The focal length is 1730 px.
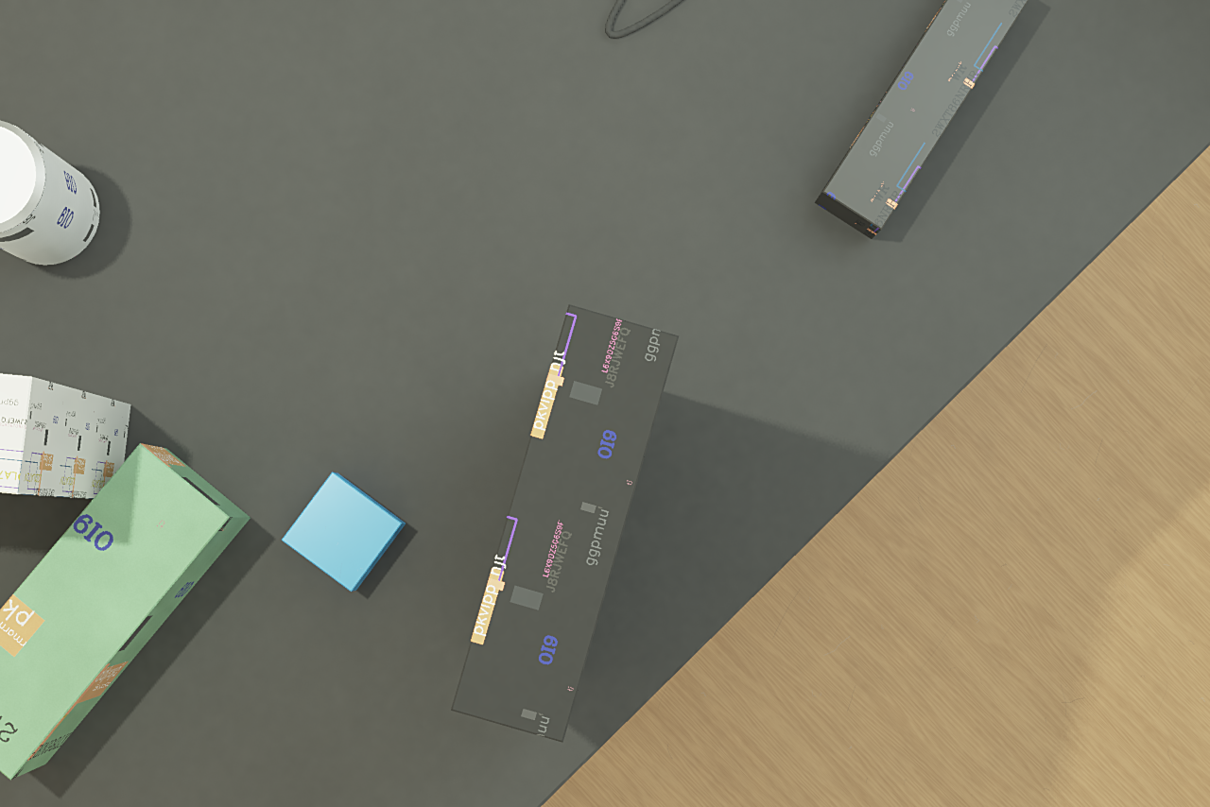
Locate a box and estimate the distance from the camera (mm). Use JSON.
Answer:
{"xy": [103, 598], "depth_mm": 1010}

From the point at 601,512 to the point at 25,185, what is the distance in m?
0.410

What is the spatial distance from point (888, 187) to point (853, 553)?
2.399ft

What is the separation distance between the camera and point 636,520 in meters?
1.088

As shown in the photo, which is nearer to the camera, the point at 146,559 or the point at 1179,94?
the point at 146,559

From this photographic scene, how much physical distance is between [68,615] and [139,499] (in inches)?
3.10

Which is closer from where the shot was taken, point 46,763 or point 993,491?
point 46,763

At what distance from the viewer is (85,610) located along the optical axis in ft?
3.310

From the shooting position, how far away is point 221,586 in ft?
3.543

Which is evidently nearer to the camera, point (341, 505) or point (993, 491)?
point (341, 505)

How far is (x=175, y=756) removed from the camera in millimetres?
1072

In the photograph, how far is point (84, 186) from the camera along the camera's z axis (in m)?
1.064

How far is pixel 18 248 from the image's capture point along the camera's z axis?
102.6 centimetres

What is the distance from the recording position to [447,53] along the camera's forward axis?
110.7 cm

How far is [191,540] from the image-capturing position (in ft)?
3.324

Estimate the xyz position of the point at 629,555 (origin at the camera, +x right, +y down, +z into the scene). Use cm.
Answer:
(1.5, 9.5, 108.6)

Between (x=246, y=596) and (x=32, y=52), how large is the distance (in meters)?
0.373

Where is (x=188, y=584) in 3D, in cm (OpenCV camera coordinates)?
(-25.5, 11.1, 105.8)
